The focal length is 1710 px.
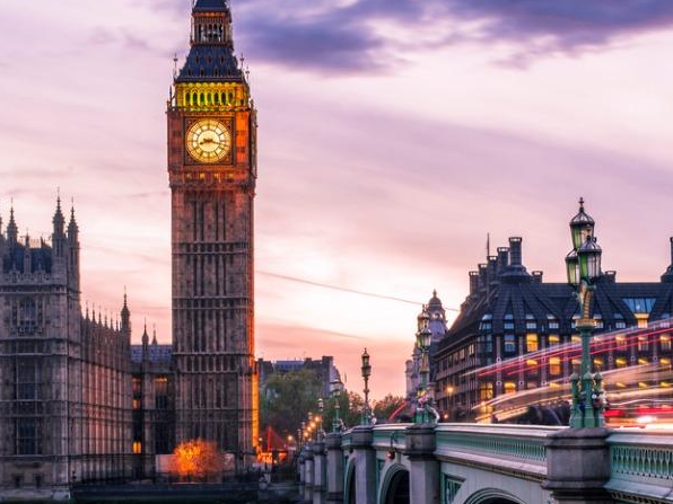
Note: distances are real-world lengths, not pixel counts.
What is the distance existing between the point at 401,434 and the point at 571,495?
1086 inches

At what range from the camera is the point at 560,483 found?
21410mm

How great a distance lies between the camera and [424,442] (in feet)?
133

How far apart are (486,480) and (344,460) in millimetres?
46407

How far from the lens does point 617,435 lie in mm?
21023

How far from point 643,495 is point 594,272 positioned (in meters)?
4.59

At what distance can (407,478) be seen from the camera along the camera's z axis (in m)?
55.4

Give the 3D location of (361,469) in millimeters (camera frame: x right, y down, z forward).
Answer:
(886, 7610, 59574)

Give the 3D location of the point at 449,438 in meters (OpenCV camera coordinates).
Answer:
(2.52, 4.14, 37.81)

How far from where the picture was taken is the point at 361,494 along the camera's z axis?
60.0 meters

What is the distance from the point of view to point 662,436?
18.9 m

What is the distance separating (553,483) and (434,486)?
63.9 feet

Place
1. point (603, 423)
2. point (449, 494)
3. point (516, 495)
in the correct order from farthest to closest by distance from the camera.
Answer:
1. point (449, 494)
2. point (516, 495)
3. point (603, 423)

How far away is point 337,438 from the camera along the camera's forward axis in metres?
79.2

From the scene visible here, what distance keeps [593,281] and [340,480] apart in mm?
56884

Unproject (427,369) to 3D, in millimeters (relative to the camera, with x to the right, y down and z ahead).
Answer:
(2545, 3290, 47753)

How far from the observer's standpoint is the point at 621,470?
2069cm

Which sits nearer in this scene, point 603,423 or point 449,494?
point 603,423

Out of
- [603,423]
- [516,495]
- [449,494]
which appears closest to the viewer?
[603,423]

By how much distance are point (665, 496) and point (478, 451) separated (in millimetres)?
14829

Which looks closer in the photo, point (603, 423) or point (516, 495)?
point (603, 423)

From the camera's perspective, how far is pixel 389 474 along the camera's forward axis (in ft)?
170
